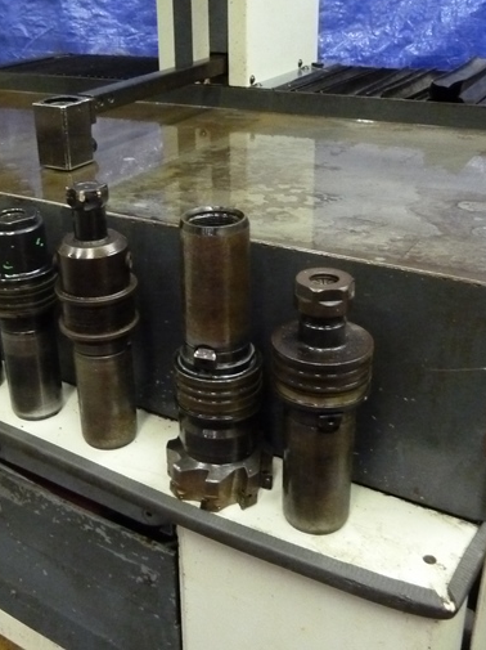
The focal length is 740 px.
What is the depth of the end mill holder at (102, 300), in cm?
75.7
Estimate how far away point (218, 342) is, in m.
0.64
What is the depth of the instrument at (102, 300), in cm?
75.7
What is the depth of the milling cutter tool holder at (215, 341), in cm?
68.6
